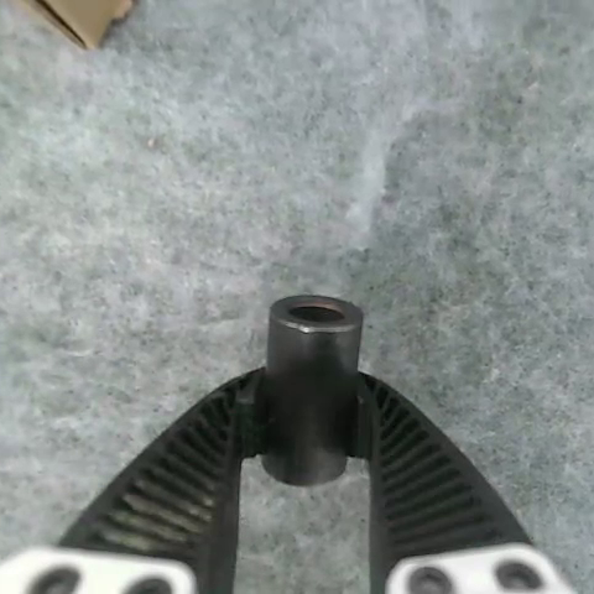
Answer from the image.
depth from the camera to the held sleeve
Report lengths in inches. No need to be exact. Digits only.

4

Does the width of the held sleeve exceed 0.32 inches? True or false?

True.

